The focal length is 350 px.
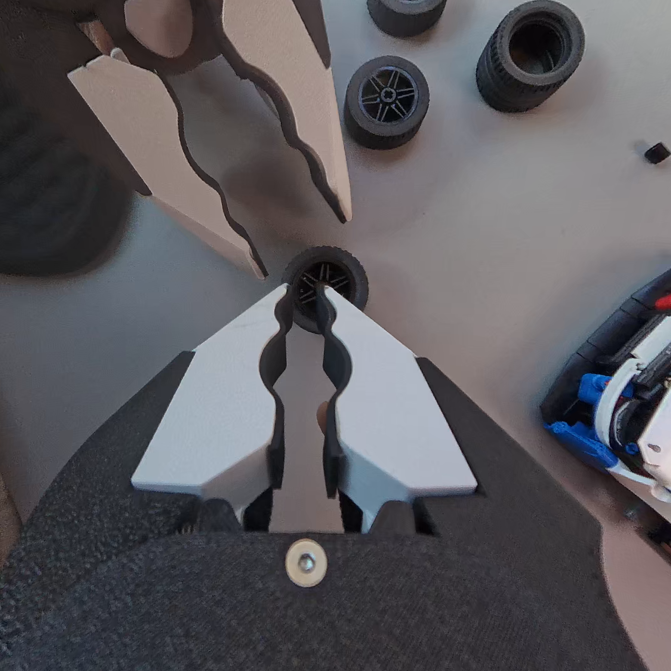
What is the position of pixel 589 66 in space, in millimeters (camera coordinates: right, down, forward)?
(135, -146, 192)

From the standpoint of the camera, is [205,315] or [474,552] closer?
[474,552]

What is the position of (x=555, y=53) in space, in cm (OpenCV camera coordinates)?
(11.2, -14.5, 18.1)

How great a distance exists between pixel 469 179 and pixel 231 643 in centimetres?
21.1

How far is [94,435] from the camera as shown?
6.9 cm

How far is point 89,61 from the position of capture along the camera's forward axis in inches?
3.83

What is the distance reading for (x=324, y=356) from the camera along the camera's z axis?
0.359ft

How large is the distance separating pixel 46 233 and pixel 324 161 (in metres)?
0.148

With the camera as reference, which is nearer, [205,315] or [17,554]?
[17,554]

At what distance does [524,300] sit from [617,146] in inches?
3.77

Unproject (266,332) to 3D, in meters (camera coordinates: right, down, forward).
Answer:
(-0.021, -0.001, 0.102)

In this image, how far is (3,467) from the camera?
186 millimetres

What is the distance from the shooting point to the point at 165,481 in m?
0.063

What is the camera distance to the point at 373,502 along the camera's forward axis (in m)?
0.073

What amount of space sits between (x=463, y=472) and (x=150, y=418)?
6.5 centimetres

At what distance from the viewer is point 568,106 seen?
0.192 meters

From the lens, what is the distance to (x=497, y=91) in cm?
17.9

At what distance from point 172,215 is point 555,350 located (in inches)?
7.97

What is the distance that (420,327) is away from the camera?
0.194 m
